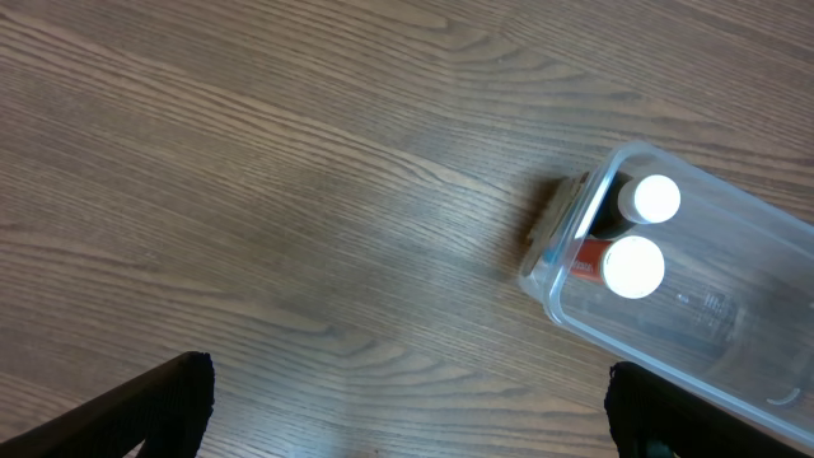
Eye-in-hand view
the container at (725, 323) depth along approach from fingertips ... 230 mm
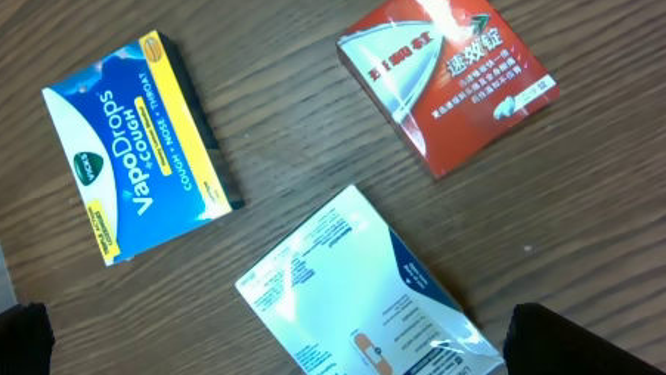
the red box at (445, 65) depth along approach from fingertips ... 161 mm
